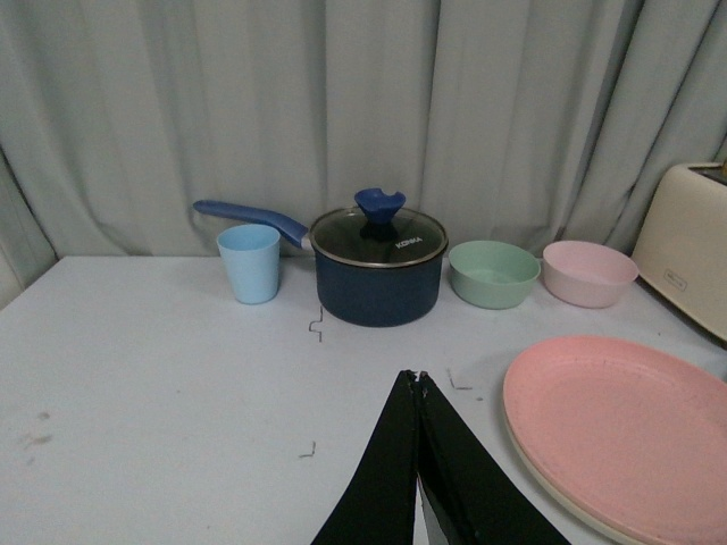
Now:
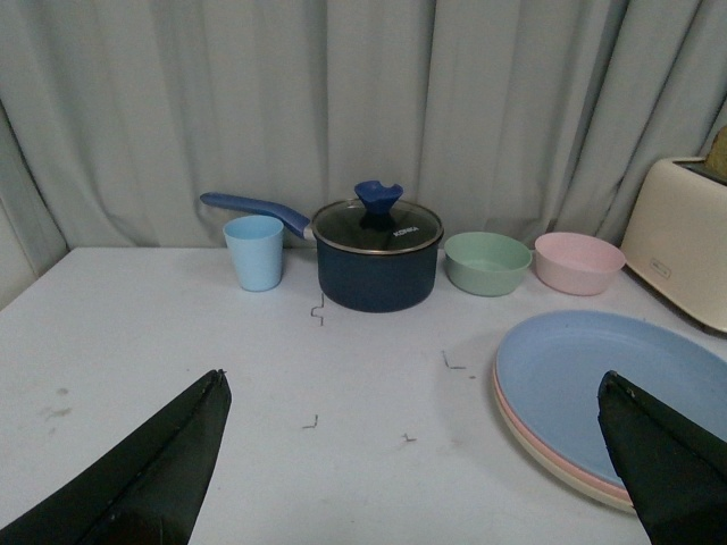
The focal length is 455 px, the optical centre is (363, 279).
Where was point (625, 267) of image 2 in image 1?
[638, 278]
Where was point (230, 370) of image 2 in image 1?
[223, 392]
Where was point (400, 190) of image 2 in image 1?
[402, 198]
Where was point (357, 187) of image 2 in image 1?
[357, 196]
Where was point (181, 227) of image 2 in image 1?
[173, 236]
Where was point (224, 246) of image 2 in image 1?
[218, 256]
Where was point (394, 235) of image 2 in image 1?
[396, 246]
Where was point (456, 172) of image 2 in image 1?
[460, 178]
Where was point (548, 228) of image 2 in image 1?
[556, 236]
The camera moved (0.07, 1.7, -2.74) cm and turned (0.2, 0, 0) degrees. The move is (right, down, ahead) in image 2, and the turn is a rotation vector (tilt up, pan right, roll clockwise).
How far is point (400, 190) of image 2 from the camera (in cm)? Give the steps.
Same point in image 1: (402, 198)
Lens distortion: small
Without the rotation = (402, 198) rotated by (-0.2, 0, 0) degrees = (402, 200)
Disparity in y = 200 − 190 = 10 px
Pixels from centre = 200 − 279 = -79 px
Depth = (focal length × move down − pixels from centre × move ahead) / disparity = (455 × 1.7 − (-79) × (-2.74)) / 10 = (773.5 − 216.46) / 10 = 557.04 / 10 = 55.7 cm
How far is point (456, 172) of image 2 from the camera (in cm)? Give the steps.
Same point in image 1: (460, 178)
Lens distortion: small
Without the rotation = (460, 178) rotated by (-0.2, 0, 0) degrees = (460, 180)
Disparity in y = 180 − 172 = 8 px, too small to triangulate
Depth by eye ≈ 62.6 cm
